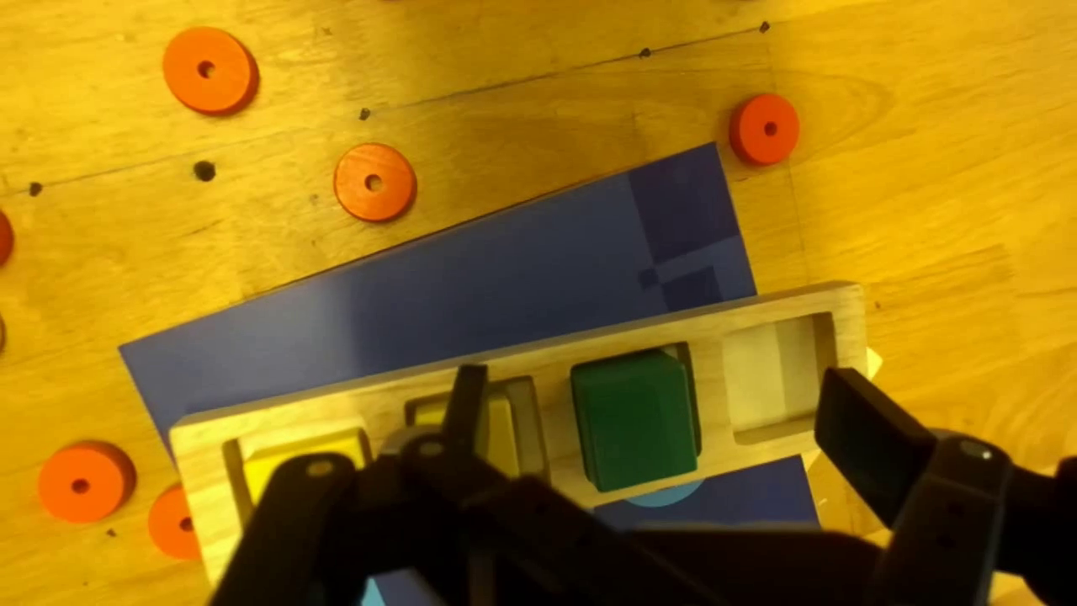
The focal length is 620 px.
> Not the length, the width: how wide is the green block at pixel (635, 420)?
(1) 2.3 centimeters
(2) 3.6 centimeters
2
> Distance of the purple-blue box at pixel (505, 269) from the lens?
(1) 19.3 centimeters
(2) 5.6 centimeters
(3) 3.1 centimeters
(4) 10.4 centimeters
1
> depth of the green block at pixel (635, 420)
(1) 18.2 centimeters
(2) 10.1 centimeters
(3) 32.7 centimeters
1
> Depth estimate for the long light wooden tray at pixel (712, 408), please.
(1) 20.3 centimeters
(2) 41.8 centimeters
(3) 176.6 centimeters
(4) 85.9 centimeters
1
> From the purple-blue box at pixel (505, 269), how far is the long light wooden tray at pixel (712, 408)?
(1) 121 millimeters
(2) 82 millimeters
2
